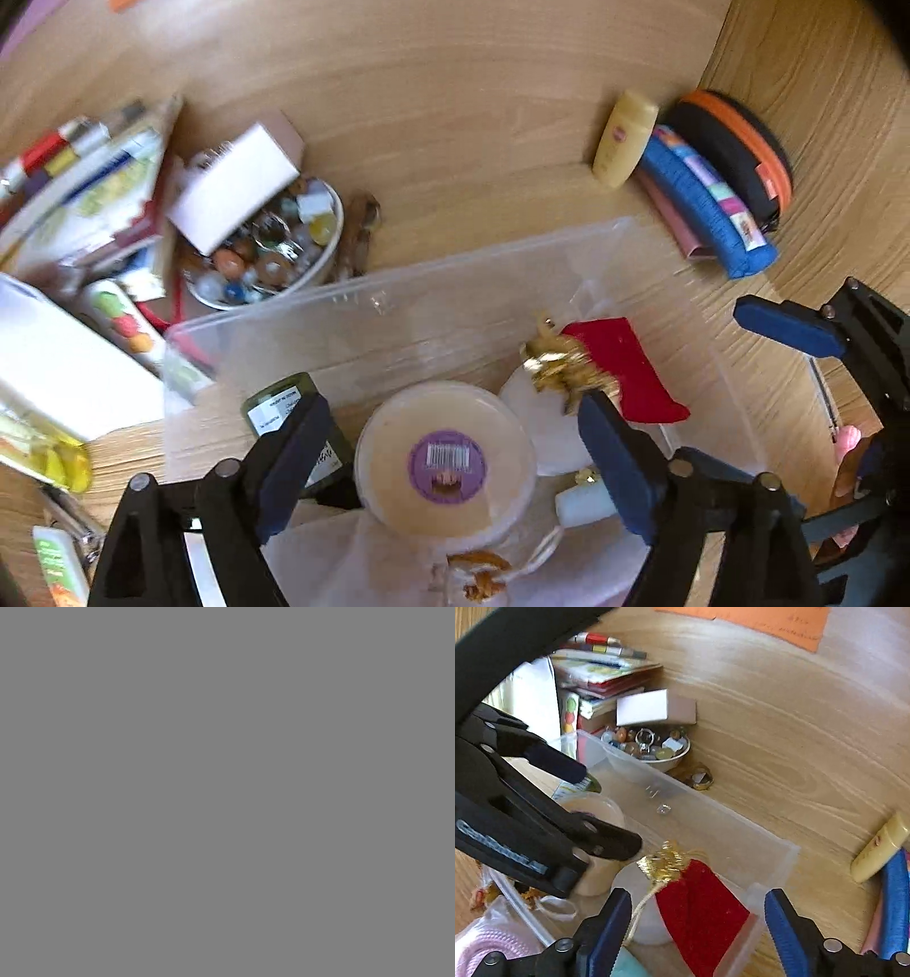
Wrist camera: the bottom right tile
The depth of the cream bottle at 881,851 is 23cm.
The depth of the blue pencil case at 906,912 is 16cm.
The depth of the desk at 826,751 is 27cm.
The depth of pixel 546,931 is 11cm.
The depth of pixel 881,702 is 21cm.
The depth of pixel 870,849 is 25cm.
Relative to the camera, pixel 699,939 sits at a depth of 15cm.
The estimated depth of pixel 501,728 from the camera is 13cm.
